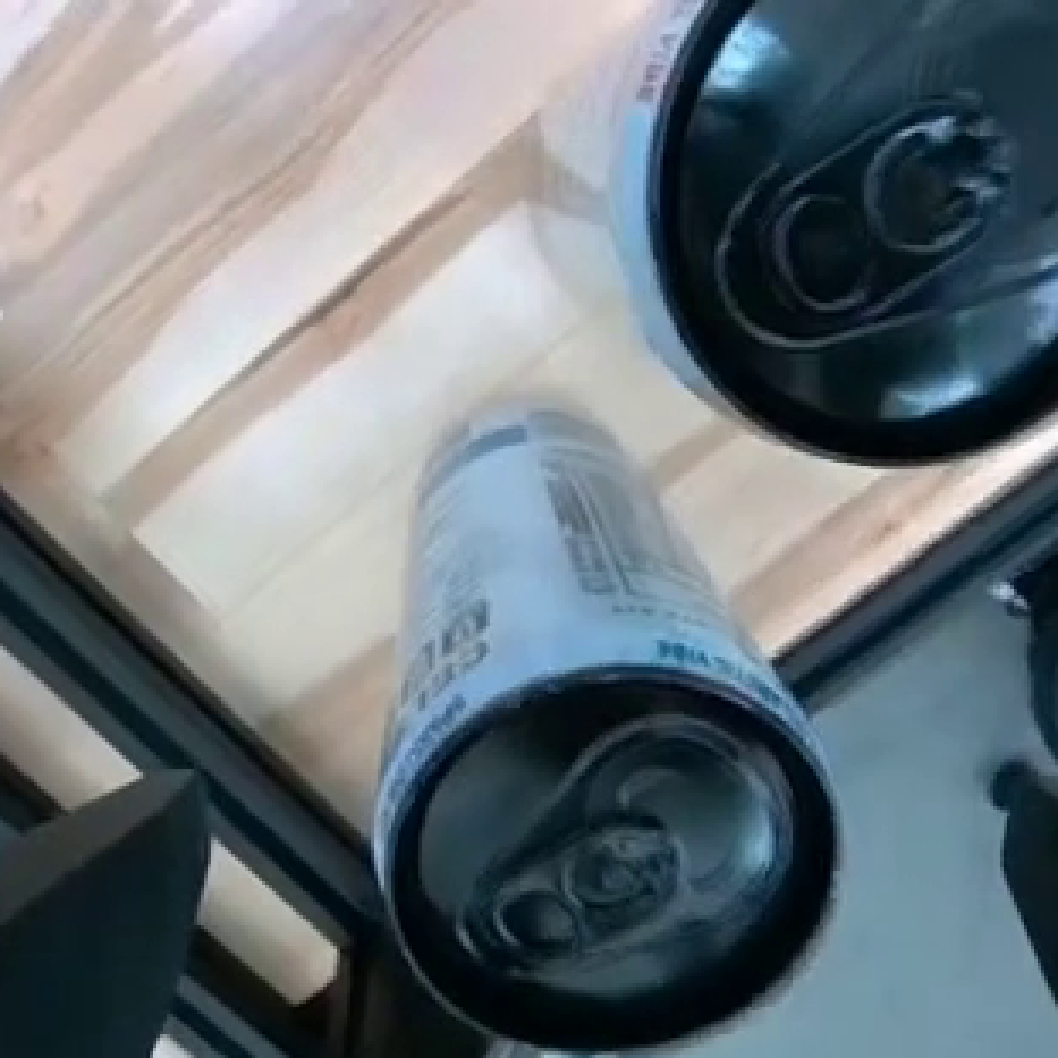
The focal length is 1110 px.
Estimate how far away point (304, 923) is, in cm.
31.9
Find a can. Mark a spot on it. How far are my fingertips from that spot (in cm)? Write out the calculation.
Where the fingertips would meet: pixel (605, 816), depth: about 11.0 cm
Can: pixel (603, 814), depth: about 13.2 cm
Forward = object depth - fingertip depth = 13.2 - 11.0 = 2.2 cm
Right of the fingertips: about 0.2 cm
Down from the fingertips: about 0.4 cm
Total distance = sqrt(forward^2 + right^2 + down^2) = sqrt(2.2^2 + 0.2^2 + 0.4^2) = 2.2 cm
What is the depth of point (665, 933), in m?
0.140
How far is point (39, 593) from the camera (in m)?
0.266
